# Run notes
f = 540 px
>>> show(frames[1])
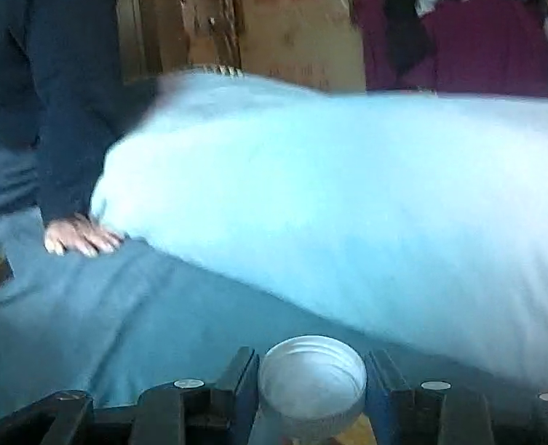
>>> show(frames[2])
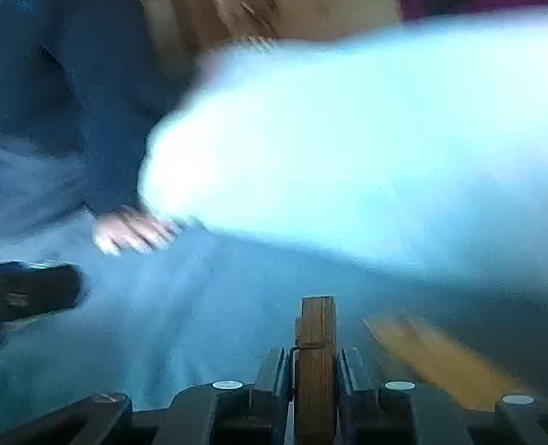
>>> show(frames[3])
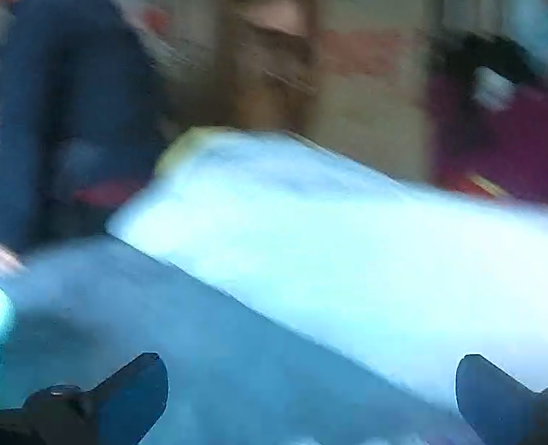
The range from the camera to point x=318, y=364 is 65.5 cm.
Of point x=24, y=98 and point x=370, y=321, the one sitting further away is point x=24, y=98.
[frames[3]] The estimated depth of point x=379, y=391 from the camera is 58.9 cm.
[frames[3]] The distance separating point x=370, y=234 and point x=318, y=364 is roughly 17.6 cm.
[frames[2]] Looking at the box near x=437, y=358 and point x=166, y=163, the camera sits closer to the box near x=437, y=358.
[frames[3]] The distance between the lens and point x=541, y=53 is 164.8 cm.
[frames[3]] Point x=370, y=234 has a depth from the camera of 68.0 cm.
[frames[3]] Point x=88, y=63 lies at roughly 102.6 cm from the camera.
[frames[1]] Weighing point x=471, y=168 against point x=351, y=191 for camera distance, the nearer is point x=471, y=168.
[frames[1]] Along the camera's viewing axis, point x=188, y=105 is 98.9 cm out.
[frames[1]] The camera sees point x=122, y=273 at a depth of 70.6 cm.
